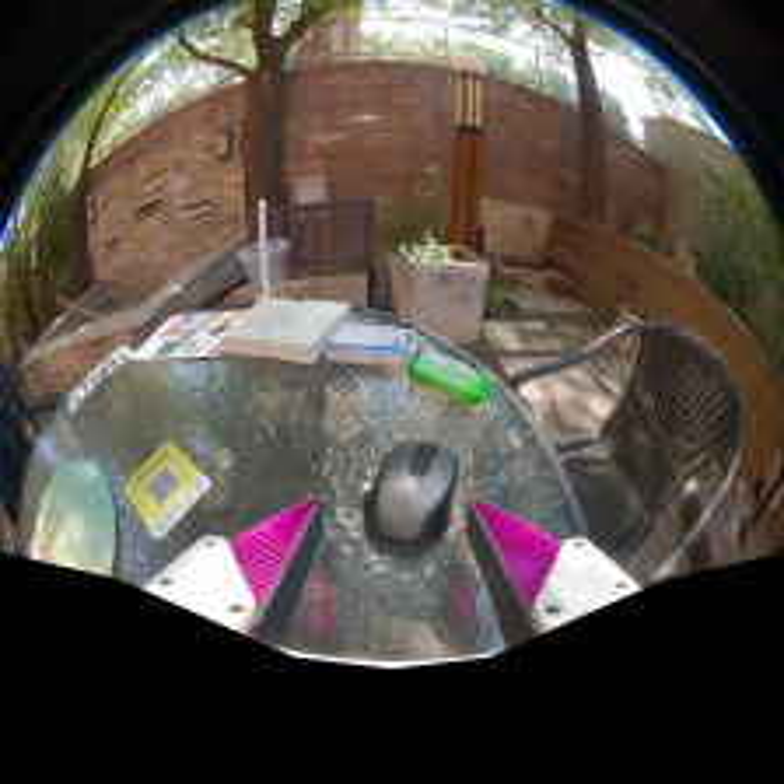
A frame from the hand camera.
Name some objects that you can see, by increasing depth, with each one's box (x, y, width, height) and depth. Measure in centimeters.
gray computer mouse: [364, 441, 94, 115]; 19.0 cm
yellow QR code card: [126, 441, 84, 98]; 22.2 cm
green plastic package: [410, 350, 84, 56]; 33.1 cm
white book: [326, 322, 84, 42]; 36.6 cm
white book: [220, 301, 78, 56]; 37.0 cm
white book: [262, 301, 88, 63]; 37.2 cm
clear plastic cup: [238, 238, 49, 63]; 44.1 cm
brown wooden bench: [266, 200, 108, 80]; 100.5 cm
white planter: [399, 245, 91, 98]; 159.2 cm

